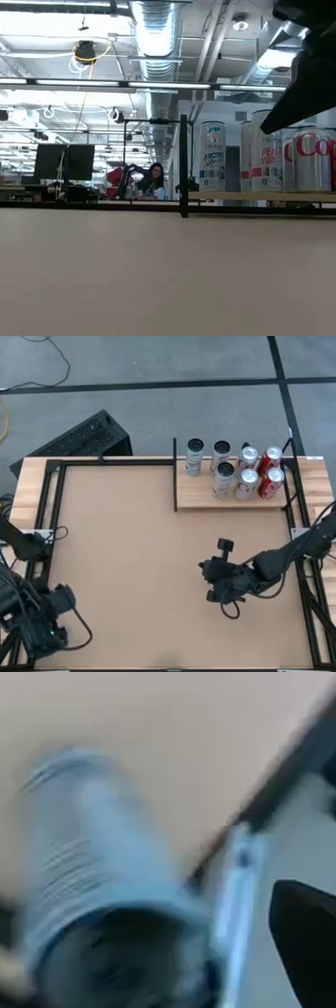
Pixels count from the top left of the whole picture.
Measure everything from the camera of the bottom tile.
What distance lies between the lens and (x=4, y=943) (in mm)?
305

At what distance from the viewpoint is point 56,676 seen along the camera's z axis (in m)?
0.272

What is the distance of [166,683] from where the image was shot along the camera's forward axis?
0.939 feet

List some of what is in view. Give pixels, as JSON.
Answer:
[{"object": "can", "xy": [98, 899]}]

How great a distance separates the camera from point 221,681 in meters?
0.293

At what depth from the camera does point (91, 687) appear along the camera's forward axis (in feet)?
0.915

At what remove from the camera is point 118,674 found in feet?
0.915

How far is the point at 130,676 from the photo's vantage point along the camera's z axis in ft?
0.922

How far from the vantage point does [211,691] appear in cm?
29.4

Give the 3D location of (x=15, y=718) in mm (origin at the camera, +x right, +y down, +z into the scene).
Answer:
(-79, -64, 278)

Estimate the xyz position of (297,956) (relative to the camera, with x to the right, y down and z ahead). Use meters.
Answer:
(0.022, 0.021, 0.106)
